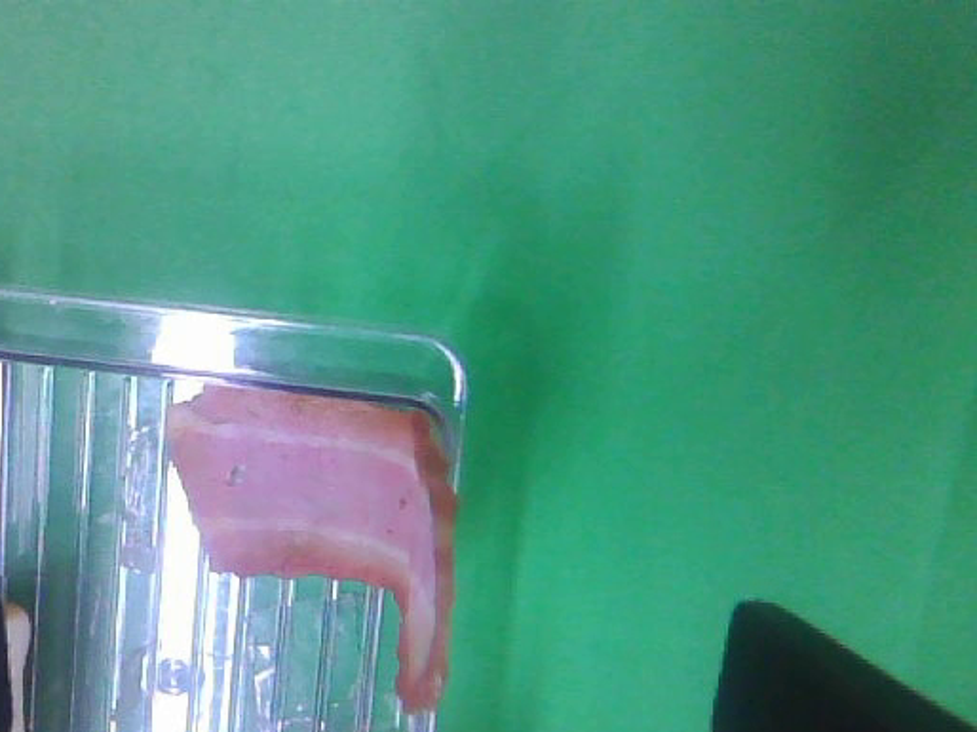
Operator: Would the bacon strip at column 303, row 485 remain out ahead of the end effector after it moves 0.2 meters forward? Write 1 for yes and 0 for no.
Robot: 0
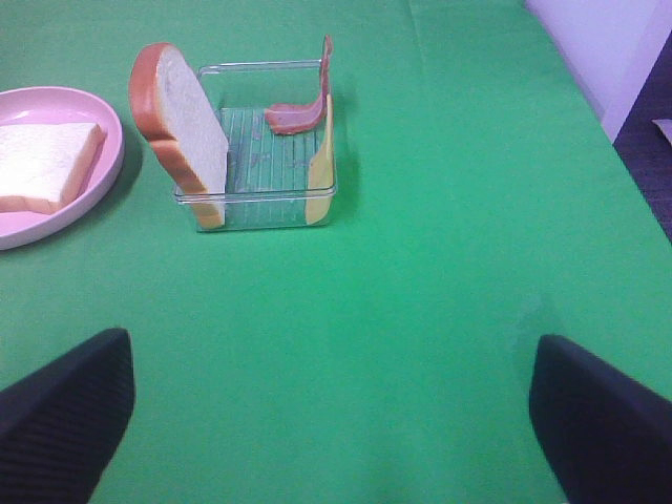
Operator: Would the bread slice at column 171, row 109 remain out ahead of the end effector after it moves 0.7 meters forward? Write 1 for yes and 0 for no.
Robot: 0
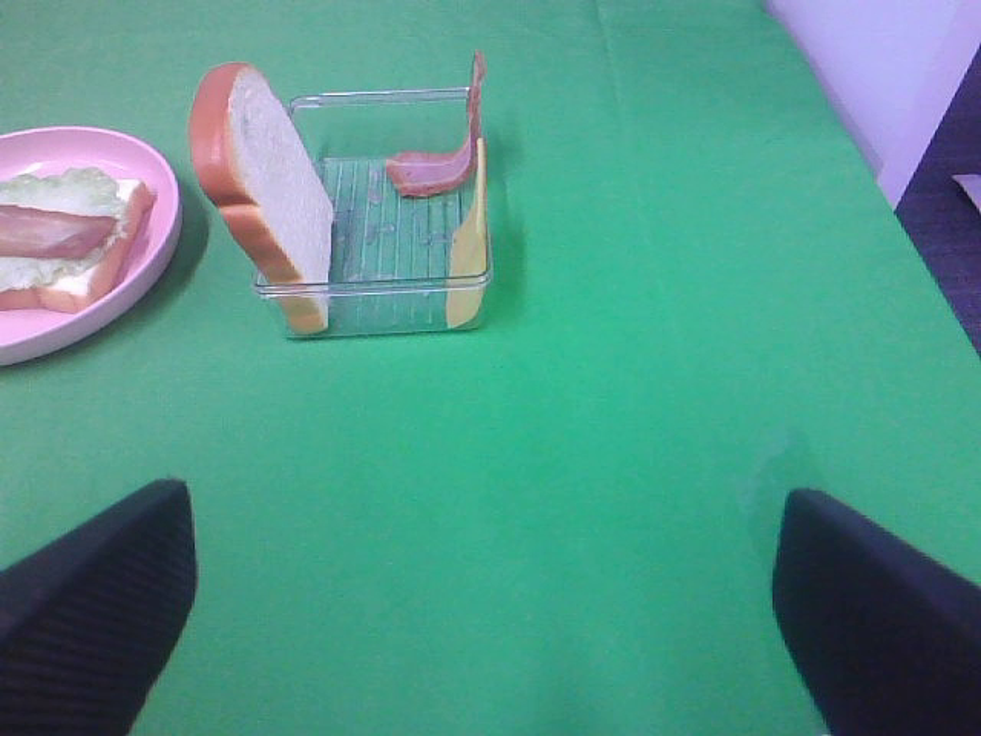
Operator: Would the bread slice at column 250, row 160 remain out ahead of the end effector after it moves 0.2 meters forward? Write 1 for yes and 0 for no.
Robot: 1
